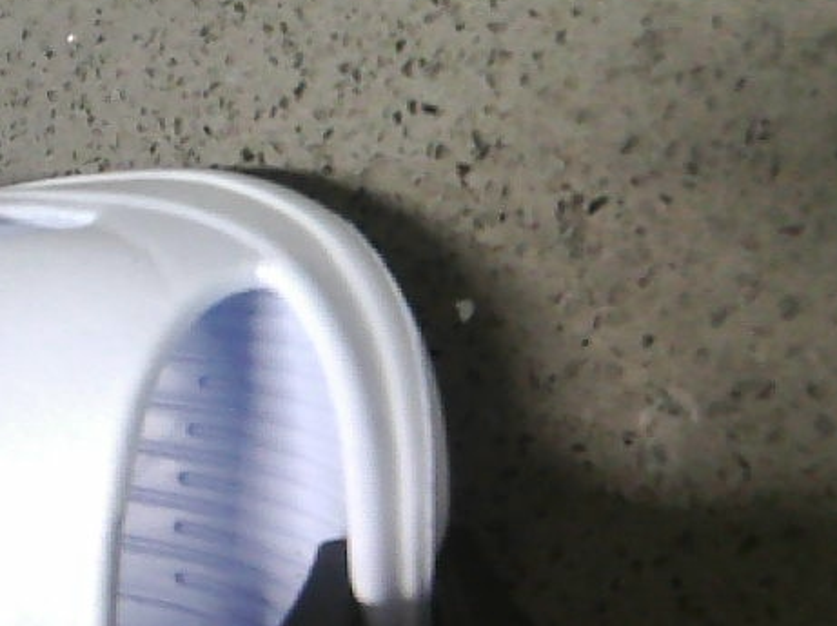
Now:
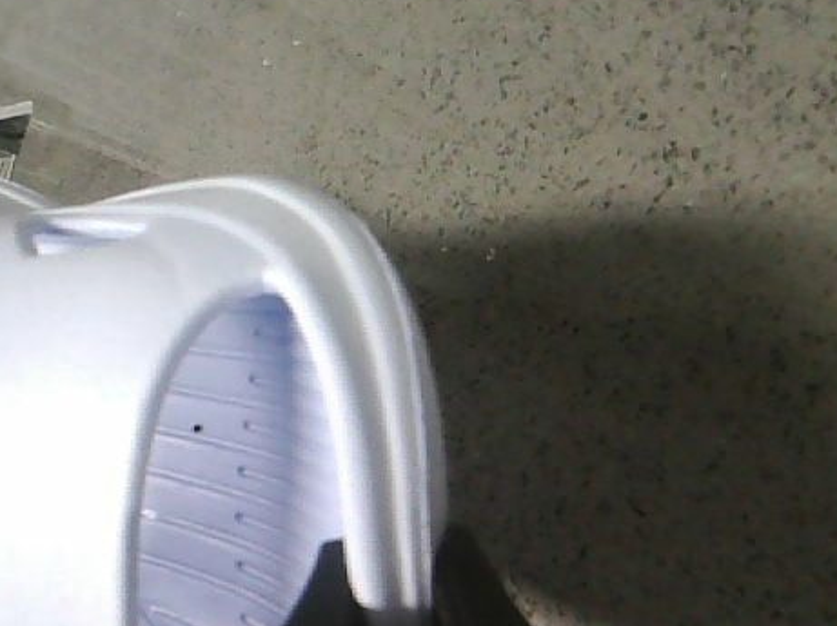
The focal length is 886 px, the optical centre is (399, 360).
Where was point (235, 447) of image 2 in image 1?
moved
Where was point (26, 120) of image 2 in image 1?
out of view
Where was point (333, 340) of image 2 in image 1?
moved
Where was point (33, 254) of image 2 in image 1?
moved
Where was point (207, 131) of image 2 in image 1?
out of view
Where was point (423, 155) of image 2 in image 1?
out of view
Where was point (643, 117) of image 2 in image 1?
out of view
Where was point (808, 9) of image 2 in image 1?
out of view
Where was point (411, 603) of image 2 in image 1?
moved
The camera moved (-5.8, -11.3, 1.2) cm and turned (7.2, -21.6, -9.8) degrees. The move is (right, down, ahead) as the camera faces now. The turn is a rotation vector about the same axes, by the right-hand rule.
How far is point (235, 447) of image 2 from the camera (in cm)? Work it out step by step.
Same point in image 1: it moved, so can't triangulate
Depth ≈ 14.6 cm
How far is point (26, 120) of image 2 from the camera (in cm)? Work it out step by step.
Same point in image 1: out of view, so can't triangulate
Depth ≈ 81.3 cm
